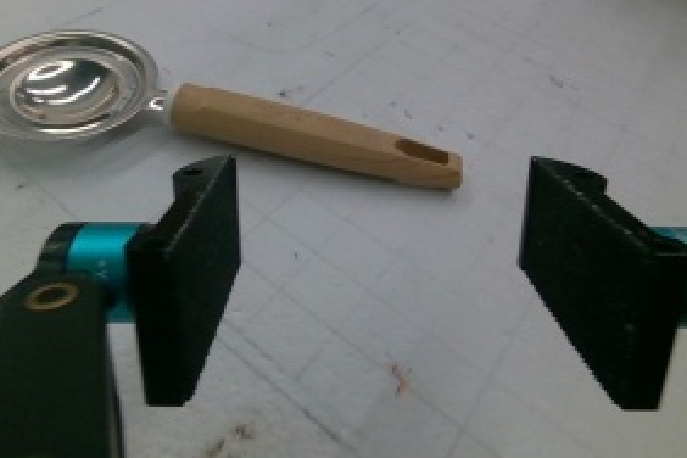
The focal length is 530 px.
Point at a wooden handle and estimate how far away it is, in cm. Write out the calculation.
Location: (315, 137)
Edges: (172, 103), (462, 172)
Size in the image = sqrt((462 - 172)**2 + (172 - 103)**2) = 298 px
Real size ~ 11.8 cm
Depth = focal length * real size / size in the image = 530 * 11.8 / 298 = 21.0 cm
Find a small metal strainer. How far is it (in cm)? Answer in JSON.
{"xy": [62, 98], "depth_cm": 21.6}
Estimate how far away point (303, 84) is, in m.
0.254
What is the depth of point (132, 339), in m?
0.161
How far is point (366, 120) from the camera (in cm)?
24.1
